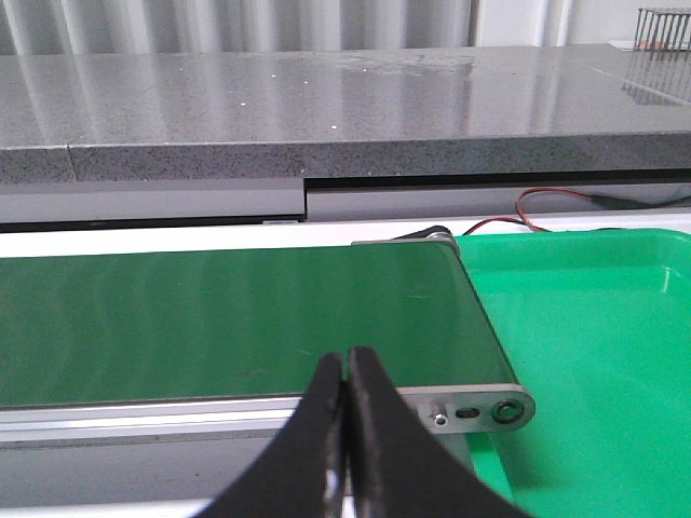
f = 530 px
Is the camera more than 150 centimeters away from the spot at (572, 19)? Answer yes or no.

no

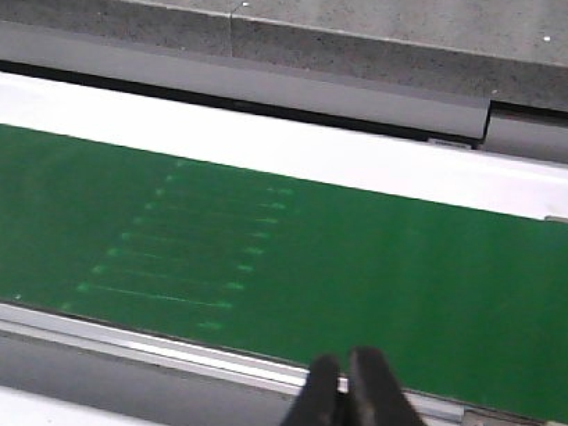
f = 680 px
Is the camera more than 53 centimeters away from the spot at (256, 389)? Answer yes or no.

no

